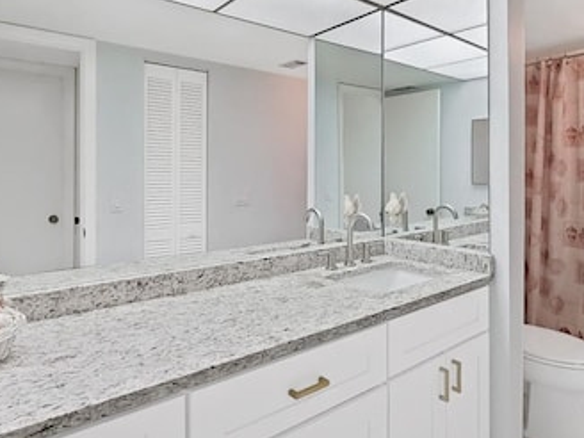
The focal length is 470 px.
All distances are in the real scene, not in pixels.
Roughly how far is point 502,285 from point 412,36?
4.03ft

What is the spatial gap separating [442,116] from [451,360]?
1099 millimetres

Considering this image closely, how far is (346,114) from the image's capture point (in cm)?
218

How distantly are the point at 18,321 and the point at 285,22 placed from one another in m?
1.48

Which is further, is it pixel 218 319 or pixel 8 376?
pixel 218 319

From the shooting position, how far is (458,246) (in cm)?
203

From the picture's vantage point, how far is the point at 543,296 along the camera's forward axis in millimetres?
2819

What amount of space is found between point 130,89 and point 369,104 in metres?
1.18

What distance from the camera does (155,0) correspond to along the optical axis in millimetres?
1690

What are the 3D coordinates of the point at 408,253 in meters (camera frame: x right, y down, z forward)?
(0.55, 0.15, 2.19)

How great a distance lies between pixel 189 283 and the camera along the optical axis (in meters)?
1.66

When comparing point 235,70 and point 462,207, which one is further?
point 462,207

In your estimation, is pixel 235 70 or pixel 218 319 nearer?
pixel 218 319

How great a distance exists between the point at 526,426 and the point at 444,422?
37.6 inches

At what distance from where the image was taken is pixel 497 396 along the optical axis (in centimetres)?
190

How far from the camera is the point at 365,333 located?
1.39m

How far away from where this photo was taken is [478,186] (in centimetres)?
196

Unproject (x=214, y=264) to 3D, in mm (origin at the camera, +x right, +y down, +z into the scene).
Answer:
(-264, 149, 1716)

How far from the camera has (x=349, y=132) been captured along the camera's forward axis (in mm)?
2198

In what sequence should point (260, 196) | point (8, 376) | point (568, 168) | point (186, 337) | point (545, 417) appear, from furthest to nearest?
point (568, 168), point (545, 417), point (260, 196), point (186, 337), point (8, 376)

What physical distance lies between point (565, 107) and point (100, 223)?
2549 mm

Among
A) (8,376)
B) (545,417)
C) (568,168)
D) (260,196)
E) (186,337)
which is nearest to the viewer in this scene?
(8,376)

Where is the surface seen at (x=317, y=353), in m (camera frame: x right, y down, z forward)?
(0.07, 0.34, 1.28)
